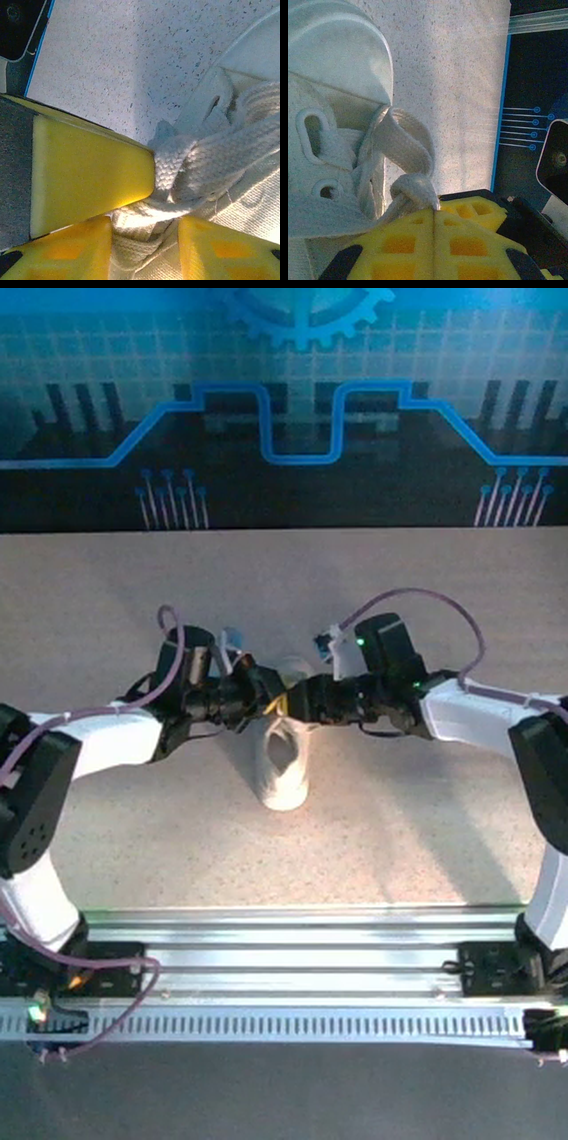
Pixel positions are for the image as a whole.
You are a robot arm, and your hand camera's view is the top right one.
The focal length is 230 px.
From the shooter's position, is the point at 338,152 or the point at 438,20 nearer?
the point at 338,152

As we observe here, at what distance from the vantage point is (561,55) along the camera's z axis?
0.634 meters

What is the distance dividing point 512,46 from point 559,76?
16.7cm

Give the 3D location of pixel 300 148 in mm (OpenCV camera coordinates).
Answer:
(-51, 3, 91)

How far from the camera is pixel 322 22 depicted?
0.317 ft

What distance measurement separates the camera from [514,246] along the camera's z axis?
6.3cm

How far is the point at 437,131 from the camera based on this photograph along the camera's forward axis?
1.008 ft

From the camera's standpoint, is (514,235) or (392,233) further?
(514,235)

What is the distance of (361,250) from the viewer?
6.2cm

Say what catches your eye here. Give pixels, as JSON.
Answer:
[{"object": "thin white woven laces", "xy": [413, 192]}]

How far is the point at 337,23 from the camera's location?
0.101 metres

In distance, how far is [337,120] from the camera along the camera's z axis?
106 millimetres

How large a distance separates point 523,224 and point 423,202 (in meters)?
0.078

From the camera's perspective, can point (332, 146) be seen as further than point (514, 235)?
No

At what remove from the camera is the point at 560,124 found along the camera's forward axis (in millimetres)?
119

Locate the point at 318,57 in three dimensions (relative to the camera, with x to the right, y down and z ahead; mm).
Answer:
(-46, -35, 95)

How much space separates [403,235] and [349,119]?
65mm

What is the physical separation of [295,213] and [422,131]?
70mm
